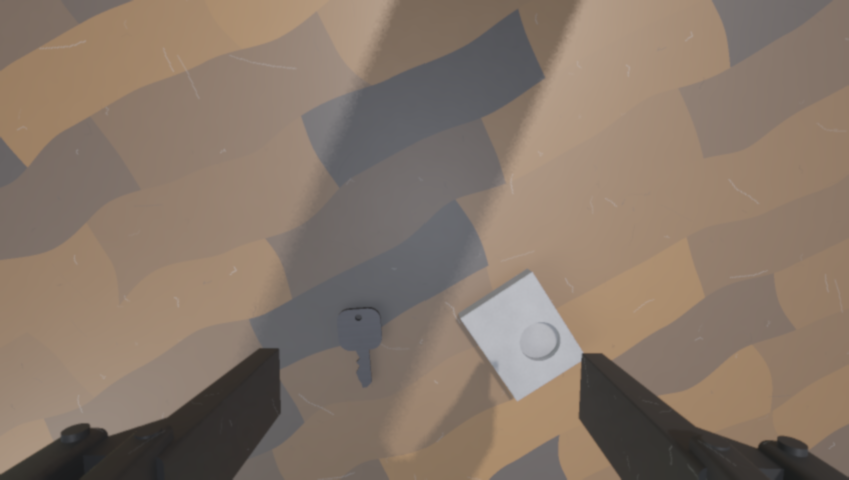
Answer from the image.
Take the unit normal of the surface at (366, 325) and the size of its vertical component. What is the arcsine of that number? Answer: Around 89°
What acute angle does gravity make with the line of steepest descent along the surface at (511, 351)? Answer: Around 90°
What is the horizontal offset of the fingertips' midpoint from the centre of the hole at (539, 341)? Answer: Around 7.0 centimetres
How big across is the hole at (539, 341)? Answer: Around 2.3 centimetres
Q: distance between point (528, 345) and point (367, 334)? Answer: Around 9.2 centimetres
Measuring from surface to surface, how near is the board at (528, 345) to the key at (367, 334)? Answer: Around 4.4 centimetres
